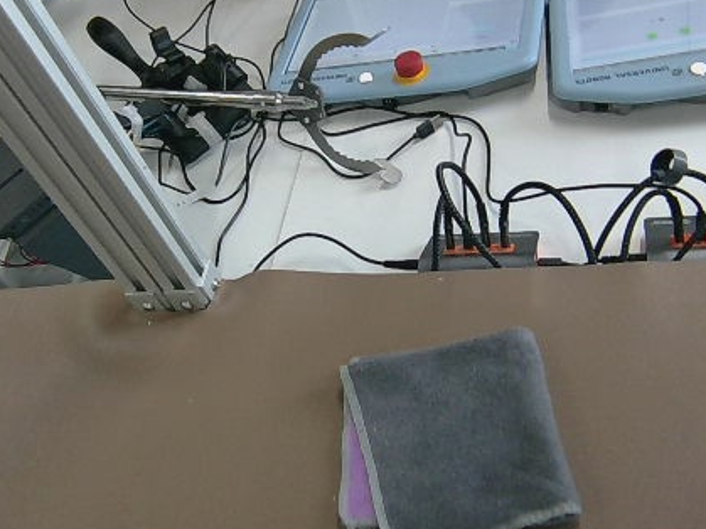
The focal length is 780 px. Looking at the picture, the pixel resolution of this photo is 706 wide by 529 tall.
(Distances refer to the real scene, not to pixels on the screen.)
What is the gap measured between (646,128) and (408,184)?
21.8 cm

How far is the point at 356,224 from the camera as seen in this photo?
0.738 m

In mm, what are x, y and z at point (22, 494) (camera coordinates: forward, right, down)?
(526, -226, 158)

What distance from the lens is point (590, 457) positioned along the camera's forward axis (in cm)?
44.2

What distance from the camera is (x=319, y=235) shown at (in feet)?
2.433

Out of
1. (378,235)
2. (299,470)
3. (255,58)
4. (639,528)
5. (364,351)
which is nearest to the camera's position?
(639,528)

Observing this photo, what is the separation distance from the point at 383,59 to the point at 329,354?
41.6 cm

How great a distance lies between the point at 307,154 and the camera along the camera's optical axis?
823mm

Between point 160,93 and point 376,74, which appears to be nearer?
point 376,74

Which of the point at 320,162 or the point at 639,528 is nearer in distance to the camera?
the point at 639,528

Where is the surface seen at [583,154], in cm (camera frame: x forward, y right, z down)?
(71.6, 20.9, -10.0)

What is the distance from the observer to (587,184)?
0.691 meters

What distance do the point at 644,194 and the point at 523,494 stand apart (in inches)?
10.14

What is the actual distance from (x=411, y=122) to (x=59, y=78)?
44.6cm

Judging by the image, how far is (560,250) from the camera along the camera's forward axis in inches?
25.68

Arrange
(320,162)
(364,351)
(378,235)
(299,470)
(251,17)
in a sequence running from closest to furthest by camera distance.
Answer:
(299,470) → (364,351) → (378,235) → (320,162) → (251,17)

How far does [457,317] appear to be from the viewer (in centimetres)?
51.9

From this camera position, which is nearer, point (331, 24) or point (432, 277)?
point (432, 277)

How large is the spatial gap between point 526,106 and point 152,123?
1.311 ft

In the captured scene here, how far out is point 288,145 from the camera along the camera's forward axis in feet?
2.757

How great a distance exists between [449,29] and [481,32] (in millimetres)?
38

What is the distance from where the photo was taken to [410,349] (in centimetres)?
51.3

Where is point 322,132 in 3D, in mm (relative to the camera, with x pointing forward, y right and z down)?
(837, -33, -143)
